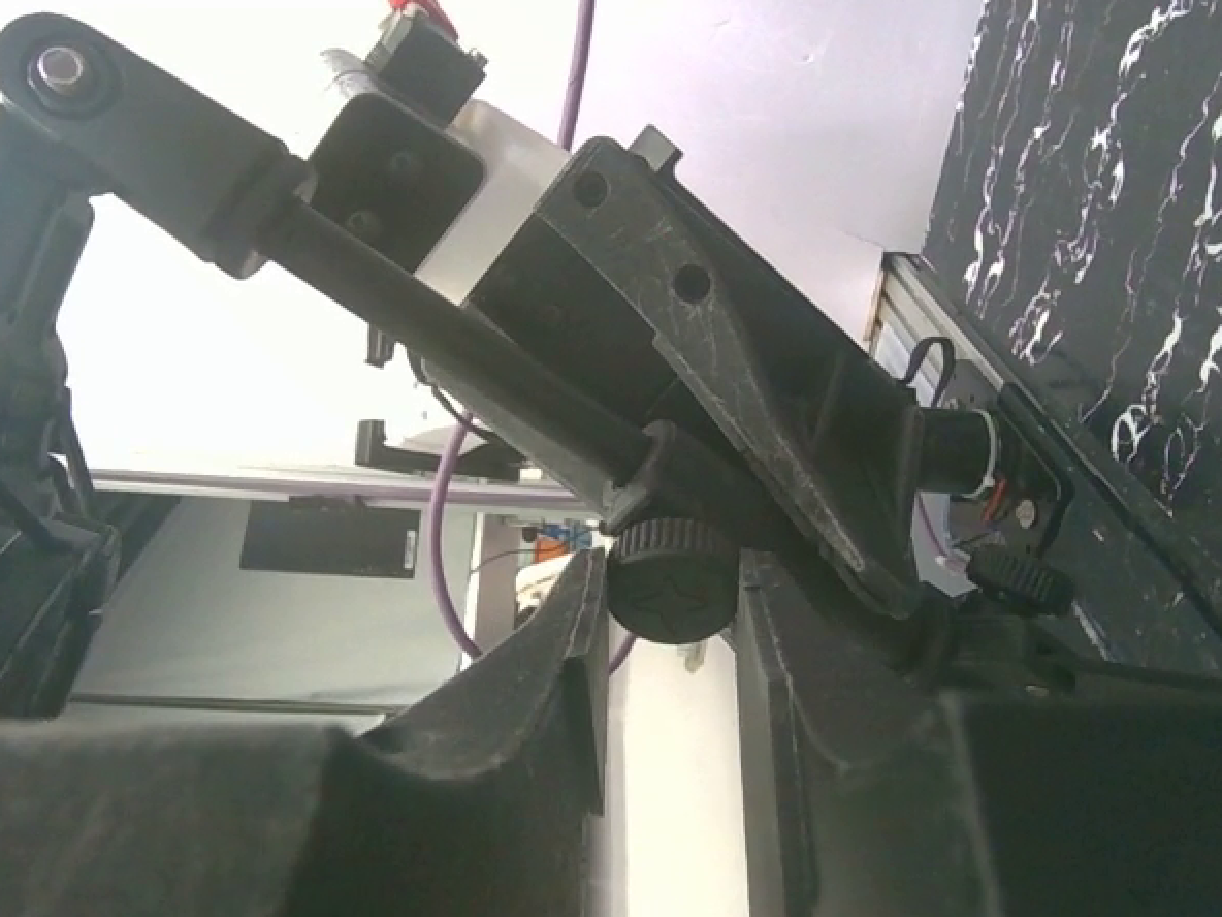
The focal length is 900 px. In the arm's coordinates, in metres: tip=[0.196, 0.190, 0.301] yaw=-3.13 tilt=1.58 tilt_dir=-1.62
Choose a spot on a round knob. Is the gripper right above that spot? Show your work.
Round knob: pixel (676, 560)
Where the gripper would land: (863, 579)
Error right in the image ≈ 0.006 m (measured in the arm's xy plane; from this camera angle, the point appears left of the landing spot)
Error up in the image ≈ -0.005 m (measured in the arm's xy plane; from this camera angle, the point appears above the landing spot)
Image right, in the arm's axes = (cos(yaw), sin(yaw)) = (cos(-3.13), sin(-3.13)) = (-1.000, -0.012)
Image up, in the arm's axes = (-sin(yaw), cos(yaw)) = (0.012, -1.000)
Move = error right * image right + error up * image up = 0.006 * (-1.000, -0.012) + (-0.005) * (0.012, -1.000) = (-0.006, 0.005) m
New position = tip + move = (0.196, 0.190) + (-0.006, 0.005) = (0.190, 0.195) m
Length of the move = sqrt((-0.006)^2 + 0.005^2) = 0.008 m
Lined up (within 0.02 m)? 0.008 < 0.02, so yes
